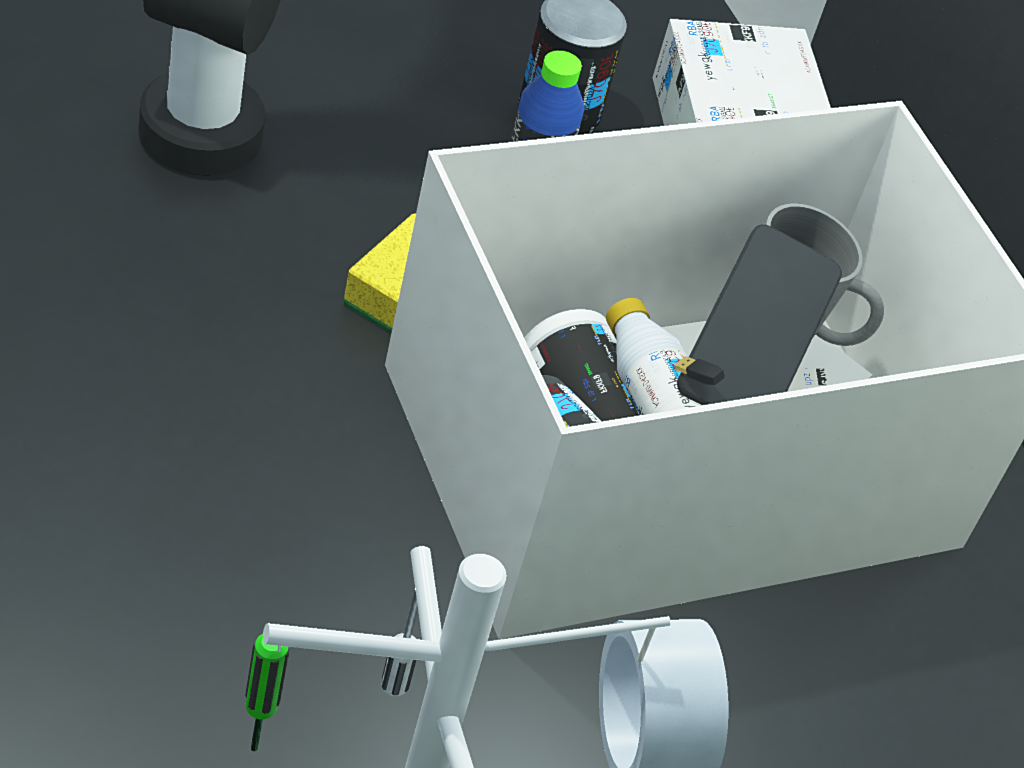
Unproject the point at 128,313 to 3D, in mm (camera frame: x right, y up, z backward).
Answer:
(-291, 54, -1583)

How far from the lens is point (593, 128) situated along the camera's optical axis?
5.959 feet

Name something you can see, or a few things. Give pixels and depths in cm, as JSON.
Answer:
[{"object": "USB stick", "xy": [700, 370], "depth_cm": 142.9}]

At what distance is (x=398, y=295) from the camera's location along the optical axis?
159.3 centimetres

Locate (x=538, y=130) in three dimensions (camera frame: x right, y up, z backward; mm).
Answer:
(21, 205, -1686)

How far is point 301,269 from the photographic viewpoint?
1.648 metres

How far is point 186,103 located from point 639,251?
0.386m

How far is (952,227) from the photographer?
1524mm

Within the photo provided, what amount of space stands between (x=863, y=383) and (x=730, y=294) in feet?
0.491

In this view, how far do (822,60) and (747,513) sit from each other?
1.090 metres

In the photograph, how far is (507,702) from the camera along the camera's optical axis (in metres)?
1.409

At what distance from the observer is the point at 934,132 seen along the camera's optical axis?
7.273 ft

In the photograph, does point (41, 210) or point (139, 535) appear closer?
point (139, 535)

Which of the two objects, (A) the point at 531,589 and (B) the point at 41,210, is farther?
(B) the point at 41,210

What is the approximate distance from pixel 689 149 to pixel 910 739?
0.450 metres

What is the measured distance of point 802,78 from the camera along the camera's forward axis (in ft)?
5.967

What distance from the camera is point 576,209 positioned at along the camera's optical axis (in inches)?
60.19

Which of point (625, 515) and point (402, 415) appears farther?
point (402, 415)
